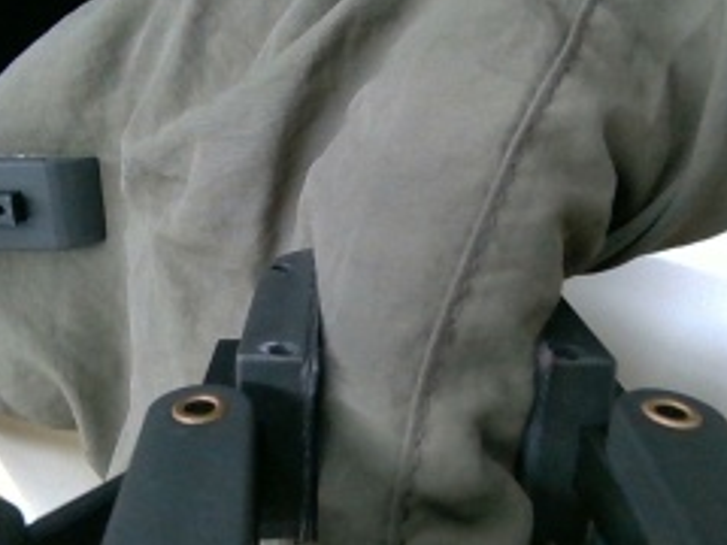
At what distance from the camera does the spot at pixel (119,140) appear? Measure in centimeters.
16.9
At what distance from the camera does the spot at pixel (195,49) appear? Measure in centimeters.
13.7
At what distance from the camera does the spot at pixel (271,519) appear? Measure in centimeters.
7.6
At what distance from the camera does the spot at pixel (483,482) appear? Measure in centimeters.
7.2
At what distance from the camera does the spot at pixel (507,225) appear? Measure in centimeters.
7.3
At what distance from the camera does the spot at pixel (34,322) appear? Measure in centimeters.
19.1
